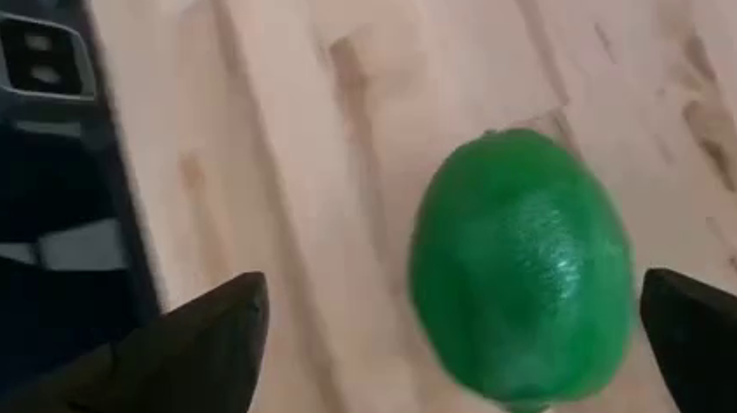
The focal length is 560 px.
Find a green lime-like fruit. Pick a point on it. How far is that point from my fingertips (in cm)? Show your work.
Where the fingertips would meet: pixel (465, 290), depth ≈ 10.9 cm
Green lime-like fruit: pixel (520, 273), depth ≈ 14.6 cm
Forward = object depth − fingertip depth = 14.6 − 10.9 = 3.7 cm
Right of the fingertips ≈ 1.8 cm
Down from the fingertips ≈ 0.2 cm
Straight-line distance = √(forward² + right² + down²) = √(3.7² + 1.8² + 0.2²) = 4.1 cm
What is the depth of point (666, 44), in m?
0.18
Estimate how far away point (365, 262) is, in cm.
23.1
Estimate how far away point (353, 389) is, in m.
0.24
